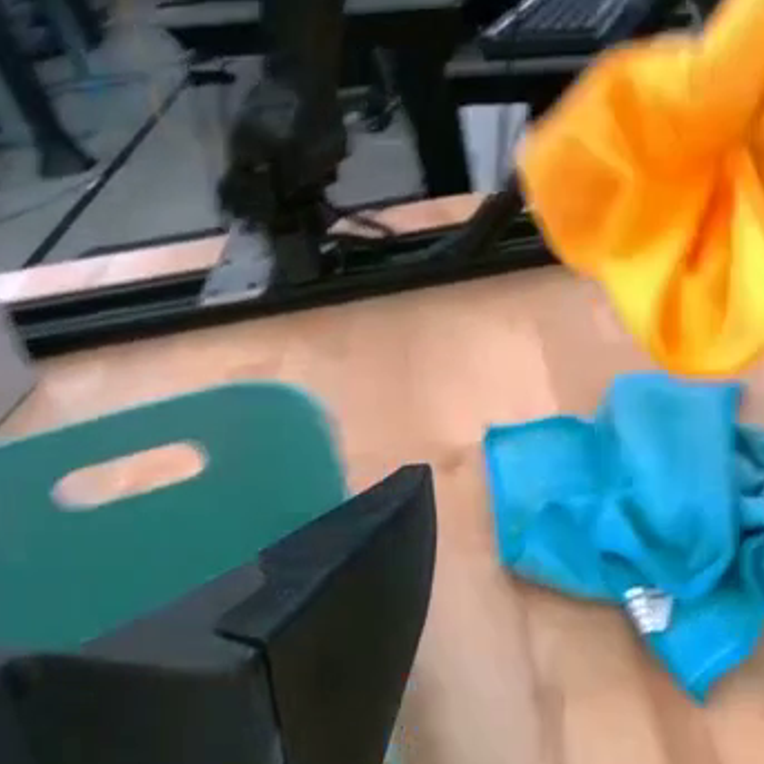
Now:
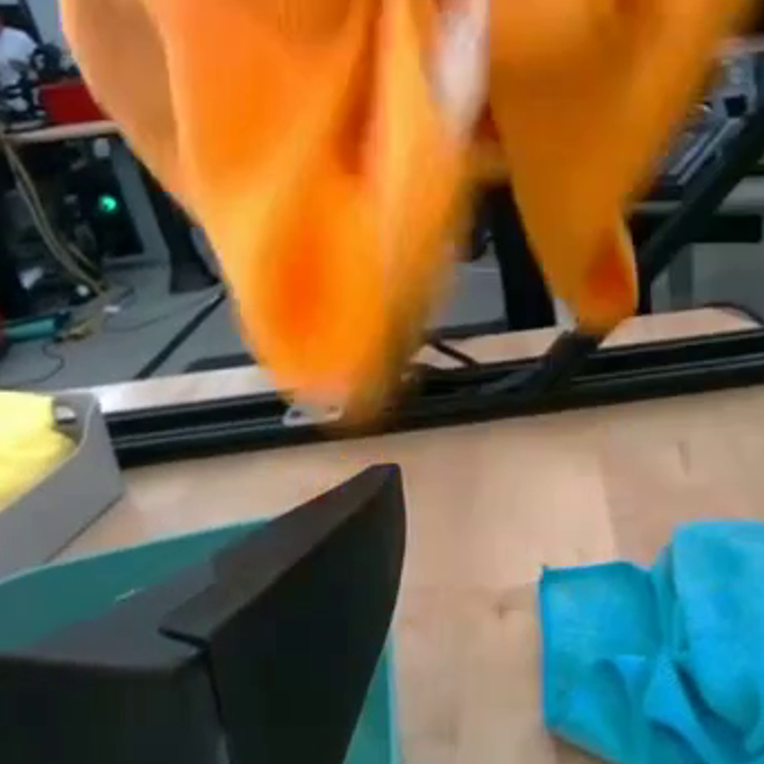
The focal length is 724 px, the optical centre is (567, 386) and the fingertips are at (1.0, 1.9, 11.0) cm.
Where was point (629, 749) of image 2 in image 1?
[582, 578]
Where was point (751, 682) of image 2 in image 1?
[692, 510]
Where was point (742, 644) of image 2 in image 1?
[681, 478]
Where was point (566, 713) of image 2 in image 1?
[521, 553]
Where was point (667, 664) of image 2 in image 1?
[612, 502]
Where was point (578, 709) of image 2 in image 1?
[531, 548]
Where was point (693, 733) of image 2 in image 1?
[640, 558]
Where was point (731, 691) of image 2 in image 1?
[673, 519]
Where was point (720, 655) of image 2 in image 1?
[661, 489]
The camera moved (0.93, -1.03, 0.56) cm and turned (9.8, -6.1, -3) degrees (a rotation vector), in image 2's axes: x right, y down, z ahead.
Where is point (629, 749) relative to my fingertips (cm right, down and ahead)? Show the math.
Same point in image 1: (582, 578)
Lens distortion: small, but there's too little parallax to triangulate reliably
Depth ~ 32.2 cm
Right of the camera ~ 2.8 cm
Down from the camera ~ 16.3 cm
From the fingertips = (right, down, depth) - fingertips = (2.8, 16.3, 32.2) - (1.0, 1.9, 11.0) = (1.8, 14.4, 21.2) cm
Would the fingertips close on that exact spot? no
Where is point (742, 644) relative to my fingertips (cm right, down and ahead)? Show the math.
Same point in image 1: (681, 478)
Lens distortion: small, but there's too little parallax to triangulate reliably
Depth ~ 32.0 cm
Right of the camera = (x - centre x) * depth / focal length = (742 - 567) * 32.0 / 724 = 7.7 cm
Down from the camera = (y - centre y) * depth / focal length = (644 - 386) * 32.0 / 724 = 11.4 cm
From the fingertips = (right, down, depth) - fingertips = (7.7, 11.4, 32.0) - (1.0, 1.9, 11.0) = (6.7, 9.5, 21.0) cm
Would the fingertips close on that exact spot? no
